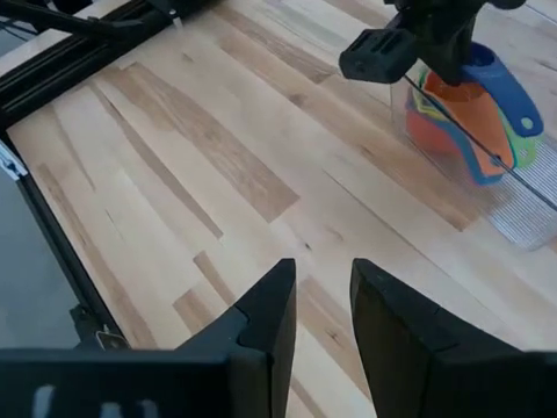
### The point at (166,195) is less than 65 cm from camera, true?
yes

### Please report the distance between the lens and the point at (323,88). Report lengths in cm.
49.7 cm

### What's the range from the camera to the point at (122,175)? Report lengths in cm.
48.4 cm

